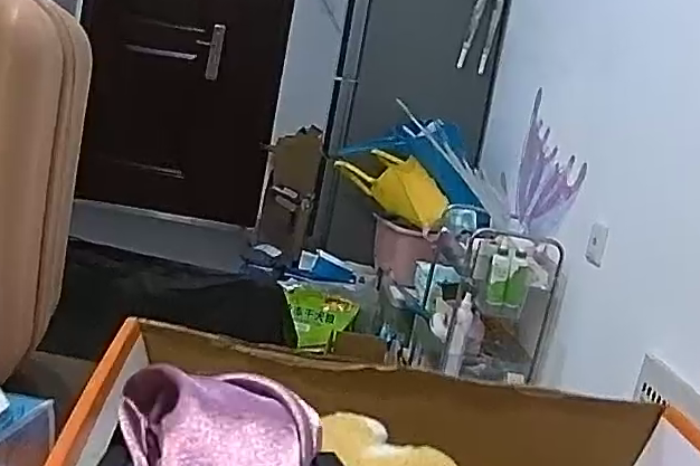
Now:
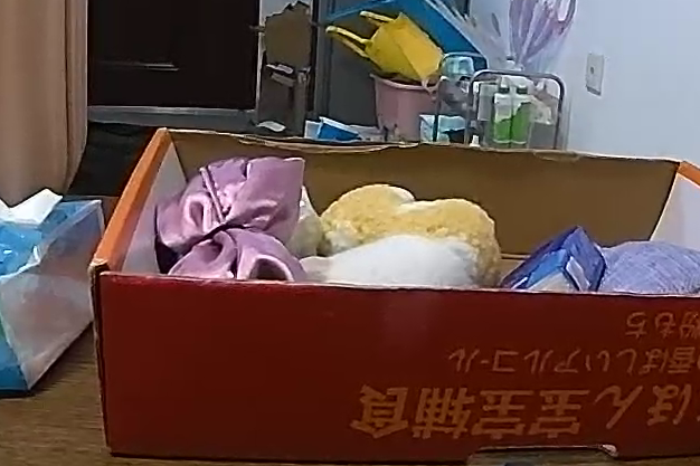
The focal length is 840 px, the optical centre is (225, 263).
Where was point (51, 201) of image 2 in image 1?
[0, 403]
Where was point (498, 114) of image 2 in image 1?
[494, 275]
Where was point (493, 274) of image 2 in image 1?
out of view
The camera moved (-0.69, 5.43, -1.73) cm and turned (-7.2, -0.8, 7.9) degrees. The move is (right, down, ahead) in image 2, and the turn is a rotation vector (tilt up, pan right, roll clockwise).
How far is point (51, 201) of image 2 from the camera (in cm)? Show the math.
Same point in image 1: (0, 403)
Lens distortion: too large to triangulate
Estimated depth: about 36.4 cm
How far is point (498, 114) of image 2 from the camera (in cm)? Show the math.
Same point in image 1: (494, 275)
Lens distortion: too large to triangulate
Estimated depth: about 184.5 cm
